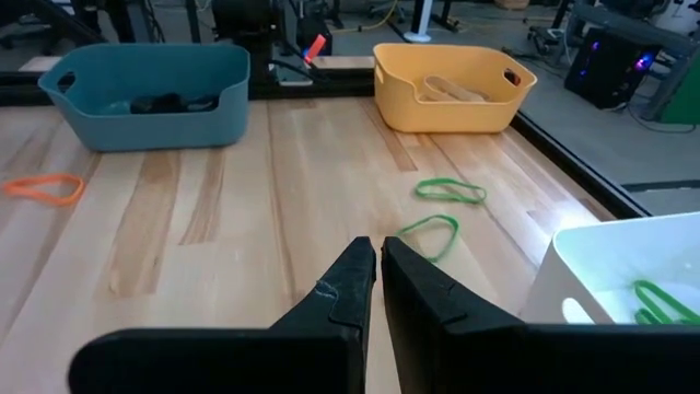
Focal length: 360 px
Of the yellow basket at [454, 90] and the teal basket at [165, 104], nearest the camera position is the teal basket.
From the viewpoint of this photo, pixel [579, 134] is 232.9cm away.
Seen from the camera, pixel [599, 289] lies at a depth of 28.7cm.
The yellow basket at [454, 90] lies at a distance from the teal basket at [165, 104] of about 41.7cm.
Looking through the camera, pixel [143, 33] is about 133.5cm away.
